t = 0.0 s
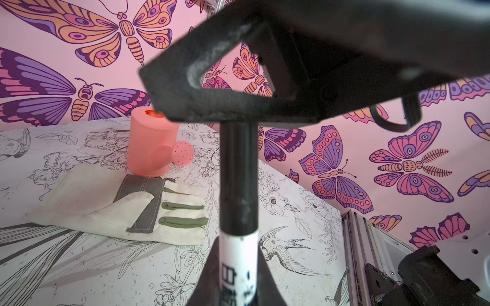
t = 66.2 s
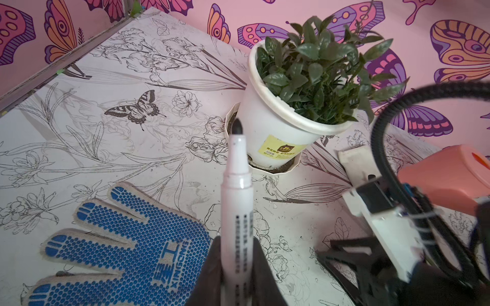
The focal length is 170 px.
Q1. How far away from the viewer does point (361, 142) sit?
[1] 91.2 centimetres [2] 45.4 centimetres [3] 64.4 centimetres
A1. [2] 45.4 centimetres

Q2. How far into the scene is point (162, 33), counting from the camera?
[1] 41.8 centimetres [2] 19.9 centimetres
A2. [1] 41.8 centimetres

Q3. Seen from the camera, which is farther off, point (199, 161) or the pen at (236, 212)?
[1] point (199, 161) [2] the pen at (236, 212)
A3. [1] point (199, 161)

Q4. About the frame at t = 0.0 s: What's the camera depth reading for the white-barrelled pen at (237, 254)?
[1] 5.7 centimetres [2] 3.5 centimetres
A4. [1] 5.7 centimetres

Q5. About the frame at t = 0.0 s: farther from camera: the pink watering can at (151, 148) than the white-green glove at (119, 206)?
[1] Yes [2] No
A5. [1] Yes

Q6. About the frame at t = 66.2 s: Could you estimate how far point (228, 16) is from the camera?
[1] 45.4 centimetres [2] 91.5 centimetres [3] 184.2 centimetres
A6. [1] 45.4 centimetres

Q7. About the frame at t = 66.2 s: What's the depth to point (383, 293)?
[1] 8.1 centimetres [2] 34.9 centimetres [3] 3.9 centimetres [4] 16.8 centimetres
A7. [4] 16.8 centimetres

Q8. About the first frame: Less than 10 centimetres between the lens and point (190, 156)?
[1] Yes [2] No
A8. [2] No

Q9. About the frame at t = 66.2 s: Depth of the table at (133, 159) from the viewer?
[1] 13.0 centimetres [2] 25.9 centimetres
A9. [2] 25.9 centimetres

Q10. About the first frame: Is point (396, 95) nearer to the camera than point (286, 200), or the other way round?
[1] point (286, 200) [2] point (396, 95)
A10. [2] point (396, 95)

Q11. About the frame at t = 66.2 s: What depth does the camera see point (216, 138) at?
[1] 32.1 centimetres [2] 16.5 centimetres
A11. [1] 32.1 centimetres

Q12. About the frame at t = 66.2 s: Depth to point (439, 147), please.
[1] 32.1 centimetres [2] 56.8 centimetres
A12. [2] 56.8 centimetres

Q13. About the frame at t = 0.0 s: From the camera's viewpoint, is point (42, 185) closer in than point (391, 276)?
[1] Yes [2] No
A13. [1] Yes

